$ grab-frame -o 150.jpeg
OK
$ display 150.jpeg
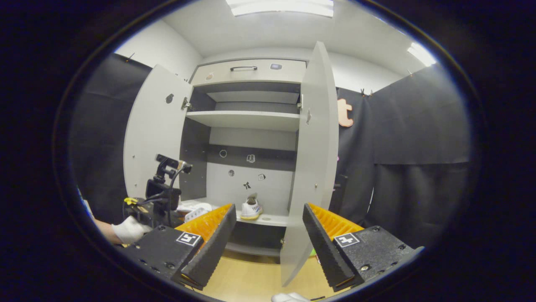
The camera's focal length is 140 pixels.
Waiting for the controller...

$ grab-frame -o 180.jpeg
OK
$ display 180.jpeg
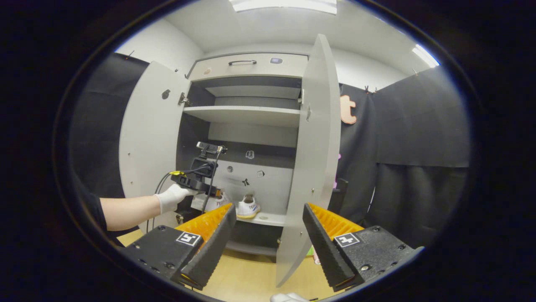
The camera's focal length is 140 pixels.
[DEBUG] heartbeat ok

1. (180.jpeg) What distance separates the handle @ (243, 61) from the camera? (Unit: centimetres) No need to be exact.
41
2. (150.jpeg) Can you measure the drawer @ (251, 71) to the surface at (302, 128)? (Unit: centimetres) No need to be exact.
34
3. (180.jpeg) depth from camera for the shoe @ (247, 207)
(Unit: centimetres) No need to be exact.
45
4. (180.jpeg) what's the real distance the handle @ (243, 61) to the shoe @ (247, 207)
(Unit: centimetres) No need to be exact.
64
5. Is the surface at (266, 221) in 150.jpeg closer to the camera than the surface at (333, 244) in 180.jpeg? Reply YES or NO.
NO
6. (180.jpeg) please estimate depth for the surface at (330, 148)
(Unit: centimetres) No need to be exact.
15
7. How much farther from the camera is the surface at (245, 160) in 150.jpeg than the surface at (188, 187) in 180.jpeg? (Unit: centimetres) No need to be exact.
41
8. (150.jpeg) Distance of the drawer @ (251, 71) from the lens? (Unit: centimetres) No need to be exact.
44
